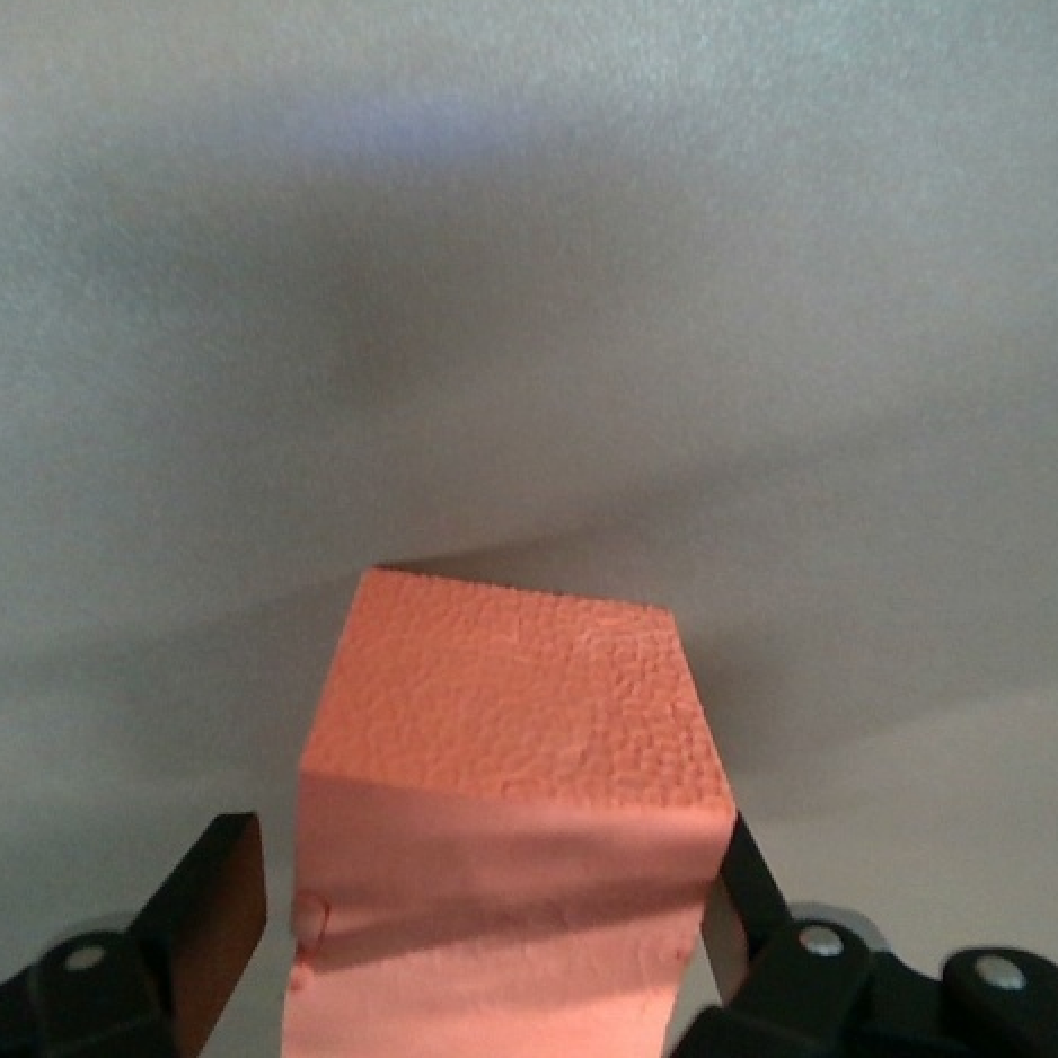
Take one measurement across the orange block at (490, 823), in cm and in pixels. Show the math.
Real size ~ 5.9 cm
Edge pixels: (297, 811), (727, 838)
Size in pixels = sqrt((727 - 297)**2 + (838 - 811)**2) = 431 px
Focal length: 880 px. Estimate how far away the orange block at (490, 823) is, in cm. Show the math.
Distance from the camera = focal length * real size / size in pixels = 880 * 5.9 / 431 = 12.0 cm
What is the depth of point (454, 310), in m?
0.148
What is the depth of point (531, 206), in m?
0.141
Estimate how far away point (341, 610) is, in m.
0.172
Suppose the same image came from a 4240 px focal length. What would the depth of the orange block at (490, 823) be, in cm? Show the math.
Distance from the camera = focal length * real size / size in pixels = 4240 * 5.9 / 431 = 58.0 cm
